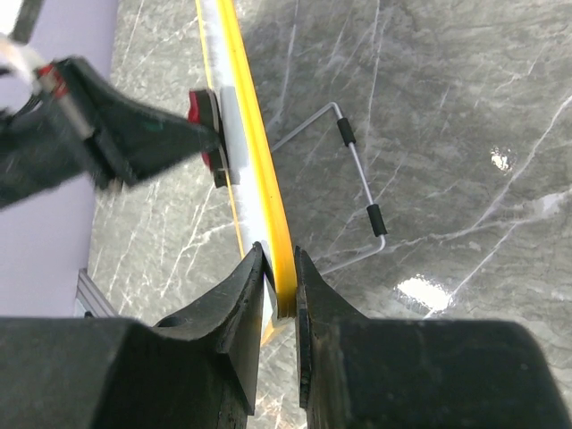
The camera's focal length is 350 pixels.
How far is pixel (115, 248) from where the picture was taken? Round it.
Answer: Roughly 68 cm.
Can you tell how much farther the camera is from pixel (435, 255) than from pixel (528, 307)? Round it.
Answer: Roughly 4 cm.
Can you estimate how far pixel (147, 257) is from pixel (528, 307)? Round it.
Answer: Roughly 54 cm.
